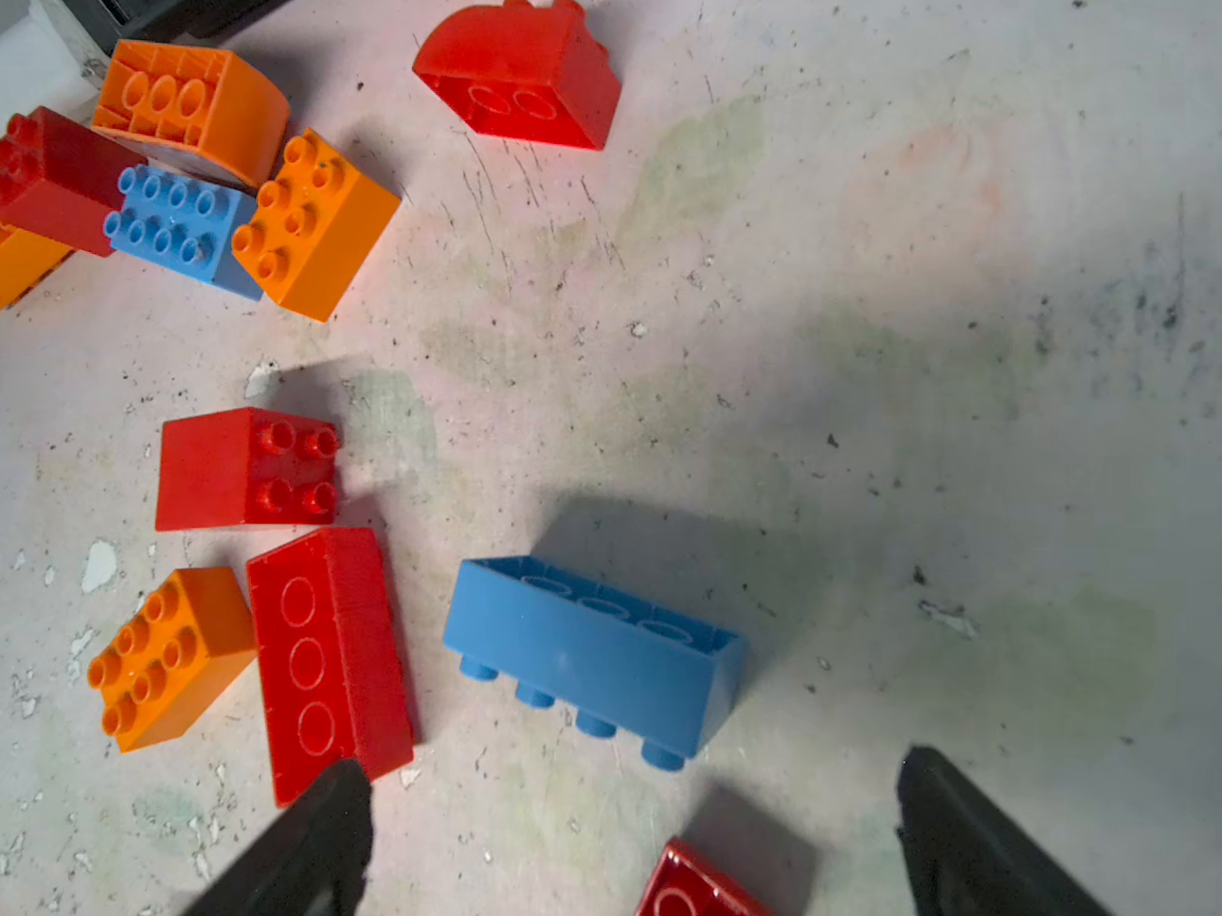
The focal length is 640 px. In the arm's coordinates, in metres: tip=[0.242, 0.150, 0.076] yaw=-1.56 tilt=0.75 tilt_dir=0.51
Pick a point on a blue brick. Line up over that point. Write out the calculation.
Blue brick: at (594, 649)
Where the gripper would land: (693, 723)
Error right in the picture ~ -0.021 m
Error up in the picture ~ 0.012 m
Picture right, in the arm's axes = (cos(yaw), sin(yaw)) = (cos(-1.56), sin(-1.56)) = (0.011, -1.000)
Picture up, in the arm's axes = (-sin(yaw), cos(yaw)) = (1.000, 0.011)
Move = error right * picture right + error up * picture up = -0.021 * (0.011, -1.000) + 0.012 * (1.000, 0.011) = (0.012, 0.021) m
New position = tip + move = (0.242, 0.150) + (0.012, 0.021) = (0.254, 0.171) m
Length of the move = sqrt(0.012**2 + 0.021**2) = 0.024 m
Lined up to begin with (within 0.02 m)? 0.024 >= 0.02, so no
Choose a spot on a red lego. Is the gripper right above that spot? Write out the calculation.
Red lego: at (518, 65)
Where the gripper would land: (693, 723)
Error right in the picture ~ -0.044 m
Error up in the picture ~ 0.146 m
Picture right, in the arm's axes = (cos(yaw), sin(yaw)) = (cos(-1.56), sin(-1.56)) = (0.011, -1.000)
Picture up, in the arm's axes = (-sin(yaw), cos(yaw)) = (1.000, 0.011)
Move = error right * picture right + error up * picture up = -0.044 * (0.011, -1.000) + 0.146 * (1.000, 0.011) = (0.146, 0.046) m
New position = tip + move = (0.242, 0.150) + (0.146, 0.046) = (0.388, 0.196) m
Length of the move = sqrt(0.146**2 + 0.046**2) = 0.153 m
Lined up (within 0.02 m)? 0.153 >= 0.02, so no
